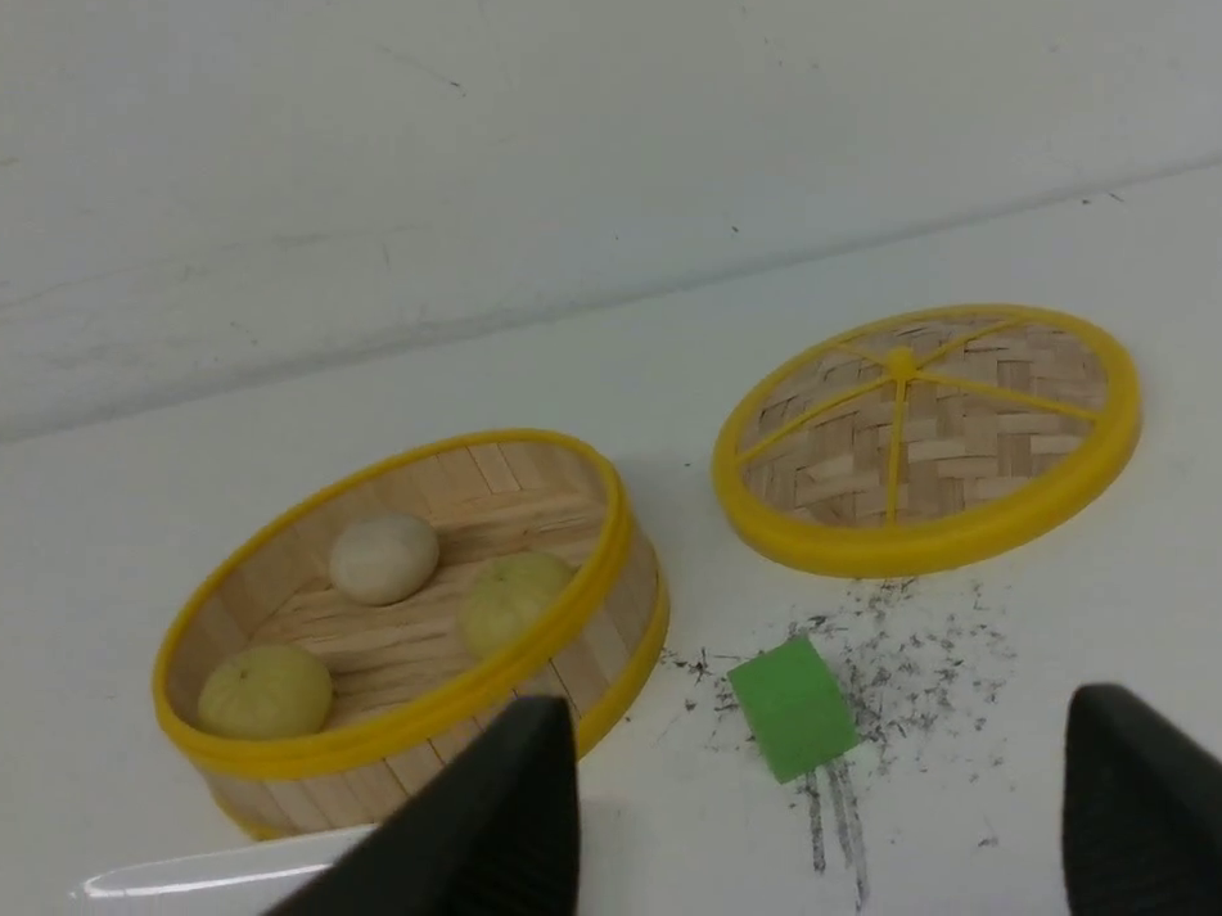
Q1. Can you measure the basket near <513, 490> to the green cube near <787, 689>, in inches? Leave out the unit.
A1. 10

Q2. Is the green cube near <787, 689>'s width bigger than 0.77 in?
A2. Yes.

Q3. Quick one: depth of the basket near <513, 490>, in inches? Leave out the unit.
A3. 25

